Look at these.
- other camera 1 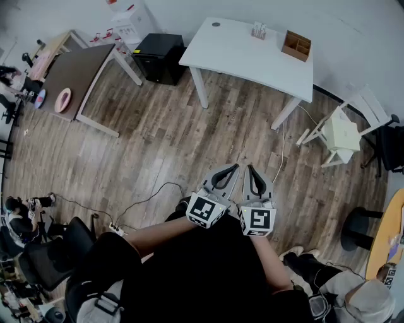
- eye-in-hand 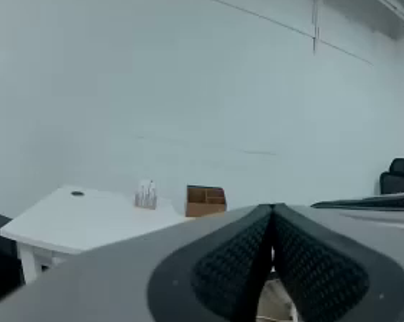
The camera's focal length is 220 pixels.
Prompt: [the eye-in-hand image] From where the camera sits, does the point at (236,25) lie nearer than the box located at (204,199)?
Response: No

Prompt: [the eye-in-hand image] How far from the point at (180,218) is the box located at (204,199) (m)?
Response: 0.19

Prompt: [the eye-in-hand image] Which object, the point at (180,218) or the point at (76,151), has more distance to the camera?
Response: point at (76,151)

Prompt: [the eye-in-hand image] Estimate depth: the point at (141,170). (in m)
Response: 1.48

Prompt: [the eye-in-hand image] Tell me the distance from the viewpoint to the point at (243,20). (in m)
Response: 1.41

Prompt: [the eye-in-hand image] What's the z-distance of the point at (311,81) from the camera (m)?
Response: 1.58

